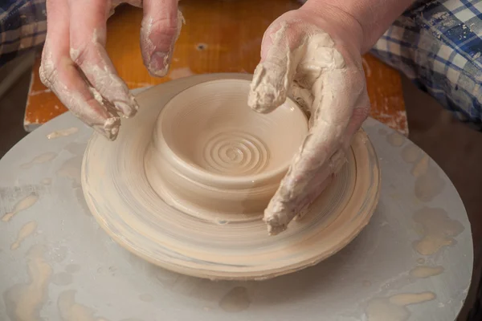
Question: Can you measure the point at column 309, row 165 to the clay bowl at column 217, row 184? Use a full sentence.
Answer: The 3D distance between the point at column 309, row 165 and the clay bowl at column 217, row 184 comes to 7cm.

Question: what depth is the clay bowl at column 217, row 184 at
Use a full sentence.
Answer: The distance between the lens and the clay bowl at column 217, row 184 is 61cm.

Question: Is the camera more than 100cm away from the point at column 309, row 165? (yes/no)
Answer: No.

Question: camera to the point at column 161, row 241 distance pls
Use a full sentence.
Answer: The distance from the camera to the point at column 161, row 241 is 60cm.

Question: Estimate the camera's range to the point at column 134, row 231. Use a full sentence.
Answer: The distance between the lens and the point at column 134, row 231 is 60cm.

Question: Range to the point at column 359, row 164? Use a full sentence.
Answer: The z-distance from the camera to the point at column 359, row 164 is 67cm.

